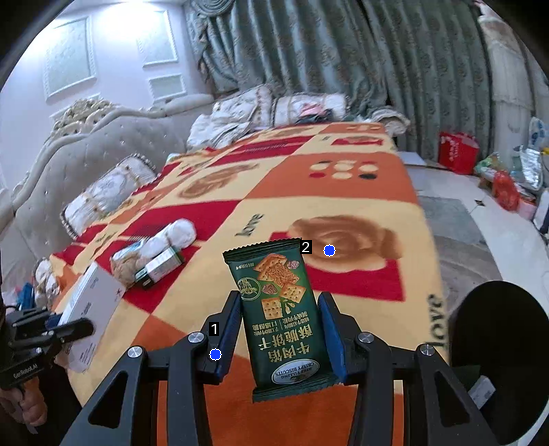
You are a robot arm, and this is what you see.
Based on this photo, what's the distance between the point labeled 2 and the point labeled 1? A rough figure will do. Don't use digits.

eight inches

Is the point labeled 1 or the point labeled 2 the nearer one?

the point labeled 1

